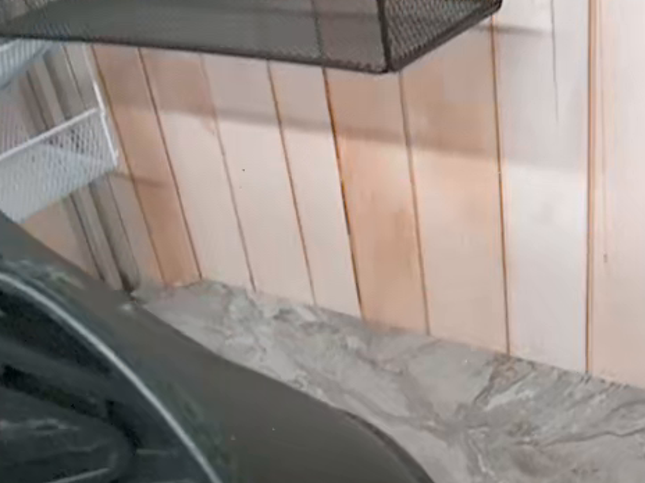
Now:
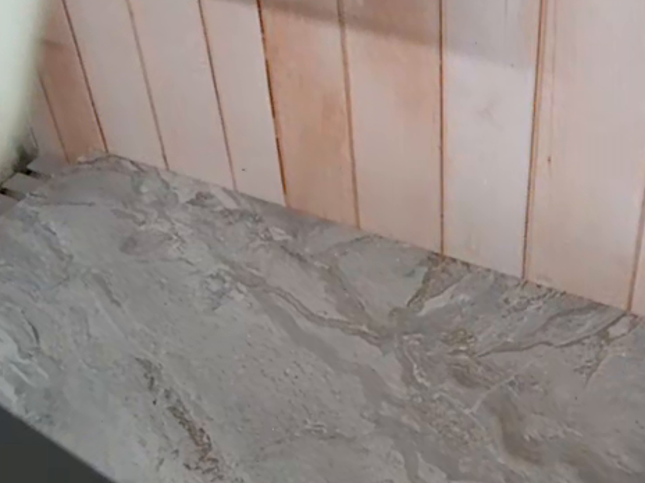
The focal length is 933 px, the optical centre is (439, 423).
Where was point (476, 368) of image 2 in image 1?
[539, 457]
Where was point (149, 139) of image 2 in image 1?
[238, 263]
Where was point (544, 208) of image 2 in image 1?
[603, 304]
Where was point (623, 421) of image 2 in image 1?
out of view
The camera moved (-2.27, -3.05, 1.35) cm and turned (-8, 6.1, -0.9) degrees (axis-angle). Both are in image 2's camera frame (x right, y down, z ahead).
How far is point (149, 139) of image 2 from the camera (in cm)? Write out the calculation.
In image 1: (238, 263)
Lens distortion: small, but non-square pixels can throw off triangulation
Depth ≈ 78.0 cm
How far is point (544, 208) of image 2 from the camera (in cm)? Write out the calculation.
In image 1: (603, 304)
Lens distortion: small, but non-square pixels can throw off triangulation
Depth ≈ 62.3 cm
